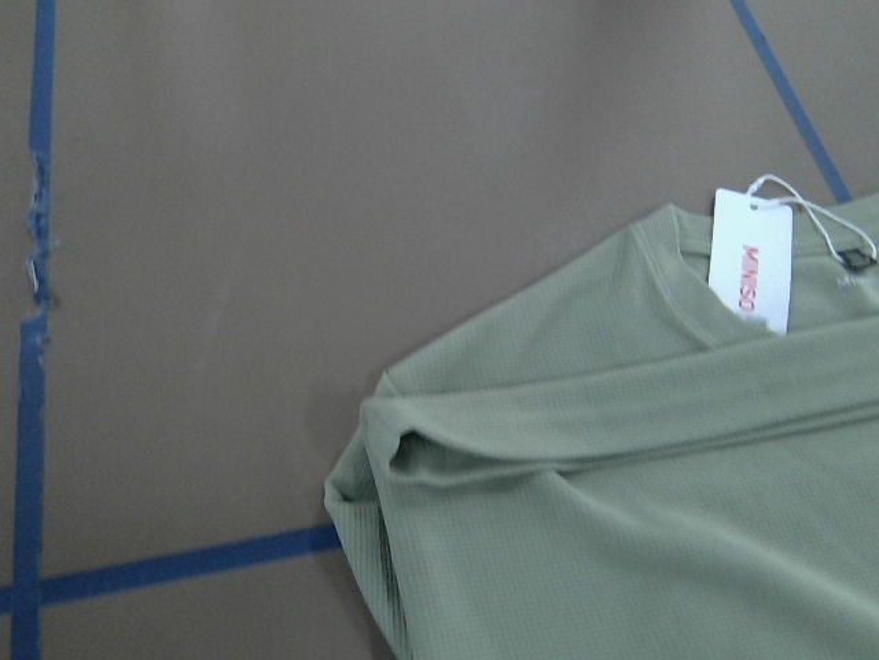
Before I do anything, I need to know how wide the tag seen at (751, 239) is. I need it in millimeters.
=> 40 millimeters.
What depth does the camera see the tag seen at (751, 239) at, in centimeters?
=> 31.7 centimeters.
